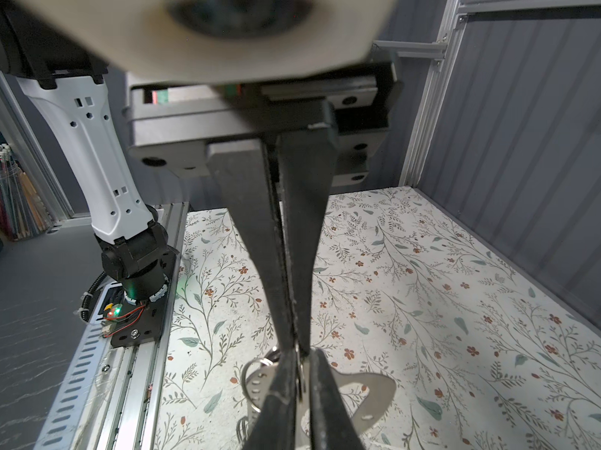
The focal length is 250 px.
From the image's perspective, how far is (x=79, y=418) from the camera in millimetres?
327

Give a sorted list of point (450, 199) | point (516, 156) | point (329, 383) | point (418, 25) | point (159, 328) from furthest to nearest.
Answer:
point (450, 199)
point (418, 25)
point (516, 156)
point (159, 328)
point (329, 383)

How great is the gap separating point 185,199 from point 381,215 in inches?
22.17

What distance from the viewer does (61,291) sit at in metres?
0.477

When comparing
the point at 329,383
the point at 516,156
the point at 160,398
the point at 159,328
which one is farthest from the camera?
the point at 516,156

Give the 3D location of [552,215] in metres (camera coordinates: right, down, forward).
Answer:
(0.518, -0.020, 0.511)

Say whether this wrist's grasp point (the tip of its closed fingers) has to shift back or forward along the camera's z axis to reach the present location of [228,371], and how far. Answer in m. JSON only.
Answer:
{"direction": "forward", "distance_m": 0.280}

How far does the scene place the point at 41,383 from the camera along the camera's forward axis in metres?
0.356

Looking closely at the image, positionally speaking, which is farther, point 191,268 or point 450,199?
point 450,199

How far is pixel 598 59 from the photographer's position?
0.415 metres

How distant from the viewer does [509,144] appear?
57.1 cm

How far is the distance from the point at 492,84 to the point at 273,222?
0.752m

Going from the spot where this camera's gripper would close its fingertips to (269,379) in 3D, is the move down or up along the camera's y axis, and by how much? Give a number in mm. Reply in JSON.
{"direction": "down", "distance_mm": 18}

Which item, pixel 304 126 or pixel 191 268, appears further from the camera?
pixel 191 268

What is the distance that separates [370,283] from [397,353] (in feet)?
0.450

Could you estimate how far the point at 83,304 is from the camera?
0.451m

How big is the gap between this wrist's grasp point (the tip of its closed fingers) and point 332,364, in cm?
33.1

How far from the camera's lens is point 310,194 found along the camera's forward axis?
3.47 inches

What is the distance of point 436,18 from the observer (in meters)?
0.641

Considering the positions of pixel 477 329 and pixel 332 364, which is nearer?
pixel 332 364

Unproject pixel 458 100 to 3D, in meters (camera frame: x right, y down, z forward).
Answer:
(0.435, -0.322, 0.679)

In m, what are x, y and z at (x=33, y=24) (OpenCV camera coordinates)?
(-0.248, -0.175, 0.234)

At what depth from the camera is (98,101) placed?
0.299m

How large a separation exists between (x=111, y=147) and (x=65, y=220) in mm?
479

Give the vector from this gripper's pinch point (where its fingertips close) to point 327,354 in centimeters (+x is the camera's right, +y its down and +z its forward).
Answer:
(4.1, 14.0, 30.3)

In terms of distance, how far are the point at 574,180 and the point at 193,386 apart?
0.735 metres

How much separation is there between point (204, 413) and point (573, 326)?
2.042ft
